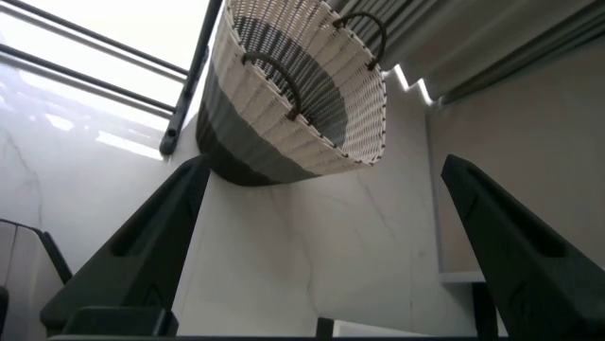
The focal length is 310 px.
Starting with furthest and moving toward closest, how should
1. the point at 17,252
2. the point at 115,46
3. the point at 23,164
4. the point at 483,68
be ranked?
the point at 483,68 → the point at 115,46 → the point at 23,164 → the point at 17,252

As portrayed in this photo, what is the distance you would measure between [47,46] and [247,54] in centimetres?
67.4

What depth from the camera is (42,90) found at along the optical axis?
79.8 cm

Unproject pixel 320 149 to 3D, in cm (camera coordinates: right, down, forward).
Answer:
(4.2, -4.3, 63.4)

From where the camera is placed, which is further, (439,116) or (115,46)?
(439,116)

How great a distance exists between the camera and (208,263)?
34.01 inches

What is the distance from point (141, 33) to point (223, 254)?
0.738 metres

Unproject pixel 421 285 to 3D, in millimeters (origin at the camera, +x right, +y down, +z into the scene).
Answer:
(471, 449, 1196)

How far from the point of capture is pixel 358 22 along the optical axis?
1239 millimetres

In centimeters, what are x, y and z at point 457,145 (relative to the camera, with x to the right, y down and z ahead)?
(70.7, -11.2, 138.6)

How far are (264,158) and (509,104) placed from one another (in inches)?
43.34

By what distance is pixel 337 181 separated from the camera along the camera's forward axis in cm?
115.9

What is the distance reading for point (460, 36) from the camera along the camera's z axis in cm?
126.9

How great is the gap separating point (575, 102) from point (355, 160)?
0.976 meters

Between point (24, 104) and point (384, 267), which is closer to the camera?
point (24, 104)

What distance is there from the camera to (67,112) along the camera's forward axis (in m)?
0.812

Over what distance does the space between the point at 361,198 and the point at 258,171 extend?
50.7cm

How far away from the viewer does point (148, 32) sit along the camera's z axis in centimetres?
98.6

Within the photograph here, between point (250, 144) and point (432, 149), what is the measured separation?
1049 millimetres

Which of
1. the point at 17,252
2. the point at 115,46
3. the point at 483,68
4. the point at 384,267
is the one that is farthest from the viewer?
the point at 483,68

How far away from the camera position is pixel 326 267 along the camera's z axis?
40.61 inches

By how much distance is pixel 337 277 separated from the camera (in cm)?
103.9

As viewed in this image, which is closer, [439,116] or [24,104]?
[24,104]
